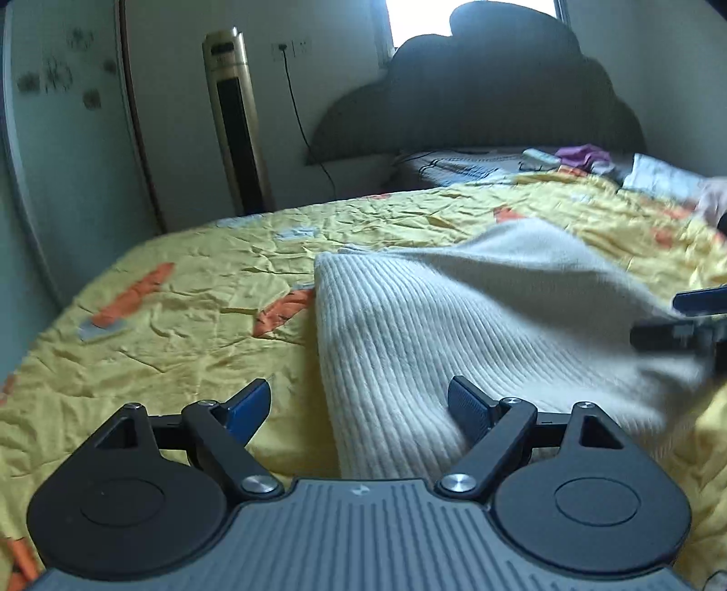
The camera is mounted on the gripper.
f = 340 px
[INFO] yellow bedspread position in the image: 182,346
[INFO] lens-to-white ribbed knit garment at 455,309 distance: 194 mm
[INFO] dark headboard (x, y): 477,91
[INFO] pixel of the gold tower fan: 234,123
